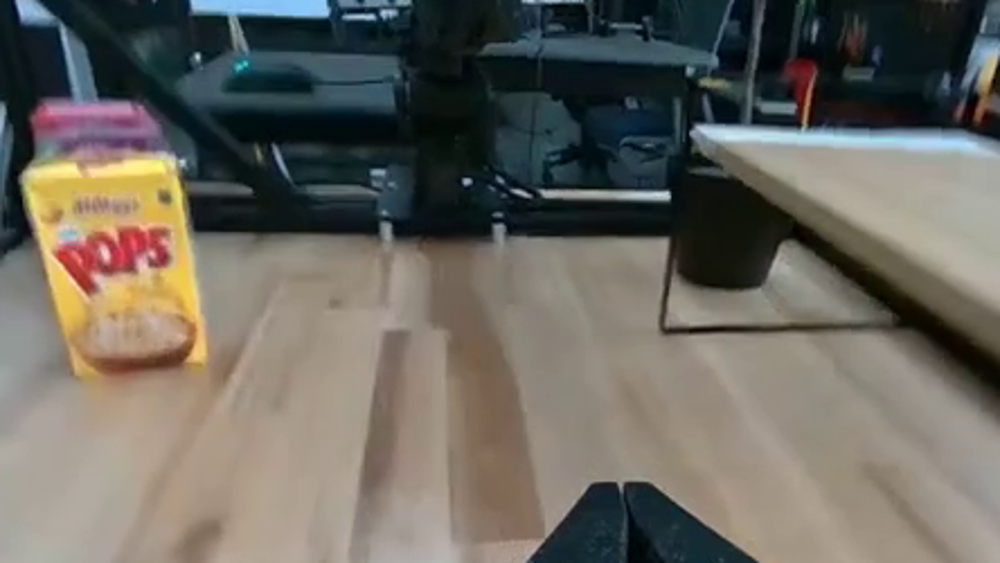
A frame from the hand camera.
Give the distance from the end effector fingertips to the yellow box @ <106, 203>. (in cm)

40.4 cm

